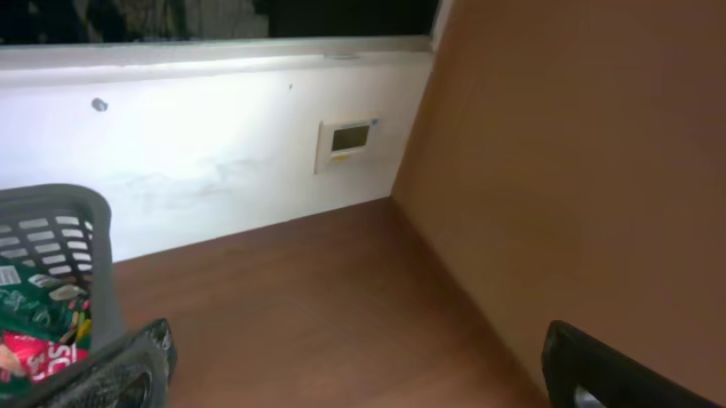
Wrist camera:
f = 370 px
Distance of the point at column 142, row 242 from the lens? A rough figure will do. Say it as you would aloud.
Seventy centimetres
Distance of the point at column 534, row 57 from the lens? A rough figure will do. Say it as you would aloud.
Fifty-seven centimetres
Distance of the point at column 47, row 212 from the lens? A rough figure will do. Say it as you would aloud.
Forty-six centimetres
